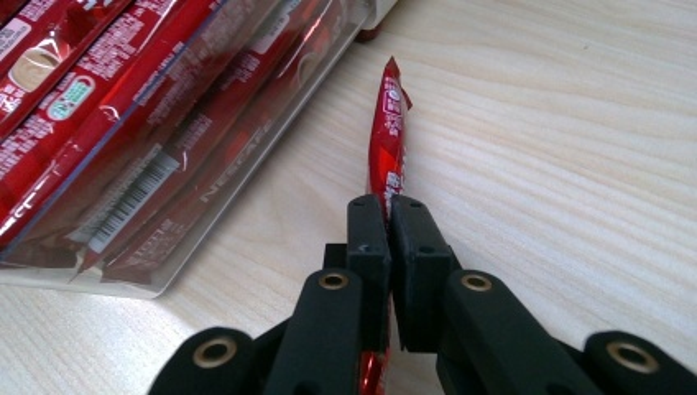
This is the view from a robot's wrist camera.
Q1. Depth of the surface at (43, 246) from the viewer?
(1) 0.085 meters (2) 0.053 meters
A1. 1

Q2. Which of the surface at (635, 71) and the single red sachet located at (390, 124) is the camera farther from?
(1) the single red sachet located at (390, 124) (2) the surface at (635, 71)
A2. 2

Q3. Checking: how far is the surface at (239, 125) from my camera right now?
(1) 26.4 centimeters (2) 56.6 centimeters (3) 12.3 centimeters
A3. 3

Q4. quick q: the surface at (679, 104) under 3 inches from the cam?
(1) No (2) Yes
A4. 1

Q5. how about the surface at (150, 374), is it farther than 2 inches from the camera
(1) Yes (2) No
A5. 1

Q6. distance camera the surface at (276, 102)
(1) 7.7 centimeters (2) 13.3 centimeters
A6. 2

